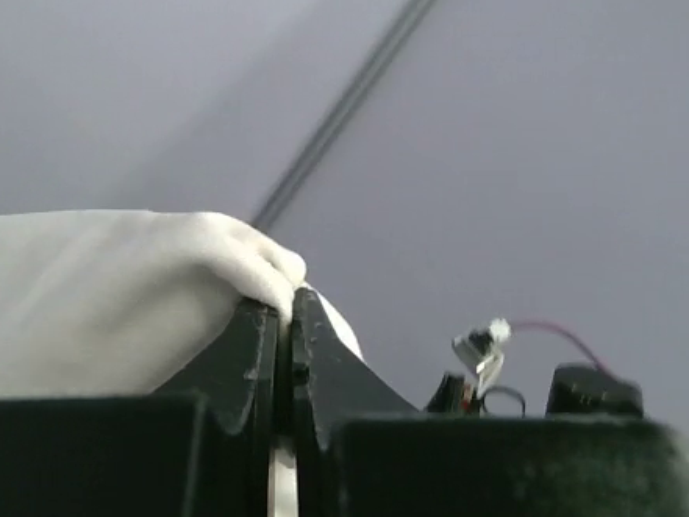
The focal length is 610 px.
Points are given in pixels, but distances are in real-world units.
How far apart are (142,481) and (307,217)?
3.558 feet

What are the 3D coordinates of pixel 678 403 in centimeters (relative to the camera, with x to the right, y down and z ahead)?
(43.3, 18.8, 83.9)

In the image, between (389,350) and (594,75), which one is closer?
(594,75)

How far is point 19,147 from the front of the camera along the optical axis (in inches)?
25.75

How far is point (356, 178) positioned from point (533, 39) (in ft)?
1.151

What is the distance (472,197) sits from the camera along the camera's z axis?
37.27 inches

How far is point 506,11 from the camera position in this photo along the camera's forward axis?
2.908 ft

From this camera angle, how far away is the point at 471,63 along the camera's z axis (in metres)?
0.923

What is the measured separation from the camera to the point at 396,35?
0.955 m

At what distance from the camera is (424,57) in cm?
95.9

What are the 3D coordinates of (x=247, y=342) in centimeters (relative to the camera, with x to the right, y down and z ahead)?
(-1.6, 1.4, 10.2)

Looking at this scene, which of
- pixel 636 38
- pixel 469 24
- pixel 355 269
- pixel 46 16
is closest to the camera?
pixel 46 16

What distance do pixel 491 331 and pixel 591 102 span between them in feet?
1.403

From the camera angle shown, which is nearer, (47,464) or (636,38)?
(47,464)

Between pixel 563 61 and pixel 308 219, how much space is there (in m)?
0.492

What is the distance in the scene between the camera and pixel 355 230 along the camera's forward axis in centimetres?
106.0

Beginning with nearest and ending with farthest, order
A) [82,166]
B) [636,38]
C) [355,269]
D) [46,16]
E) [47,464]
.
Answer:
[47,464]
[46,16]
[82,166]
[636,38]
[355,269]

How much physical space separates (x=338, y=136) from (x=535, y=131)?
0.331 meters

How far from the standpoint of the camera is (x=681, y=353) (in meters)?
0.829

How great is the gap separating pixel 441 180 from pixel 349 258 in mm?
215

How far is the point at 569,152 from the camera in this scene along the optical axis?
868 millimetres

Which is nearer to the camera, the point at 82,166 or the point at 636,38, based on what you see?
the point at 82,166

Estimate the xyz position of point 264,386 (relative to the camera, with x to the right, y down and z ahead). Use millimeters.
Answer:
(-11, 18, 85)
